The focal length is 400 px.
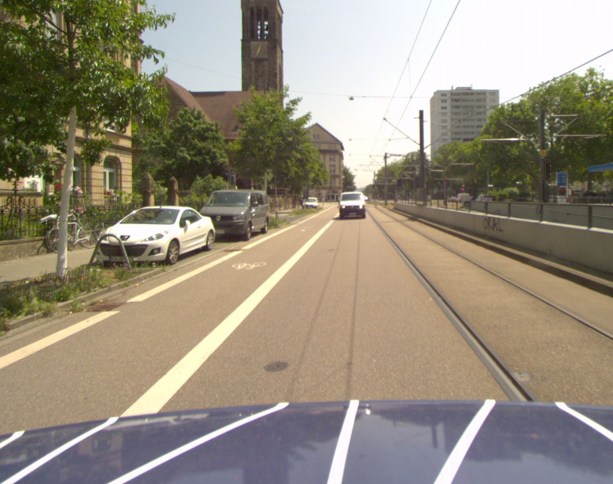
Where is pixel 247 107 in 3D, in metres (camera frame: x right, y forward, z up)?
(-3.19, 22.20, 7.49)

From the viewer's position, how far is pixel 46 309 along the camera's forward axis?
6453mm

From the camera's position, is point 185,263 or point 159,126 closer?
point 159,126

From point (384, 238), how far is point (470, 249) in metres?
4.21

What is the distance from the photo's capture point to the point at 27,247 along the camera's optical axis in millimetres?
11568

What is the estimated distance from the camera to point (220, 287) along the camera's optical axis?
27.3 ft

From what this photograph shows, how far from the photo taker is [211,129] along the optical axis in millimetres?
47044

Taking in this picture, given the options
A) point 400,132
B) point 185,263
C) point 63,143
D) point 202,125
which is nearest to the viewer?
point 63,143

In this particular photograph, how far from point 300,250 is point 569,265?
311 inches

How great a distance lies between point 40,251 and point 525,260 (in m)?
12.6

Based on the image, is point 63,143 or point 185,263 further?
point 185,263

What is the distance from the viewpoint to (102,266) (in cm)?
976

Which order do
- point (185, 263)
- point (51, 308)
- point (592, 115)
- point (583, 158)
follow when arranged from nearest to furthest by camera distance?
point (51, 308) → point (185, 263) → point (592, 115) → point (583, 158)

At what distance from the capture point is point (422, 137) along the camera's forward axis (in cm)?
2502

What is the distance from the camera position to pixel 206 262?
11793mm

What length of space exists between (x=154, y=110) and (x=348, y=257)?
637 centimetres

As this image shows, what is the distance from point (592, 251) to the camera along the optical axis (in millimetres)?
6641

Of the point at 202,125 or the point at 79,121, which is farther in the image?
the point at 202,125

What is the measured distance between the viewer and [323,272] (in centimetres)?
926

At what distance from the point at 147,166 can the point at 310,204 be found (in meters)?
21.5

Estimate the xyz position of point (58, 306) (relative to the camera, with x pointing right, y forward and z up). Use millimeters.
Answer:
(-3623, 6633, -910)

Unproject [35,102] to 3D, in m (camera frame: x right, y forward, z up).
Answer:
(-3.90, 6.21, 2.06)

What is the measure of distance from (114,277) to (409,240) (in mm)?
9898
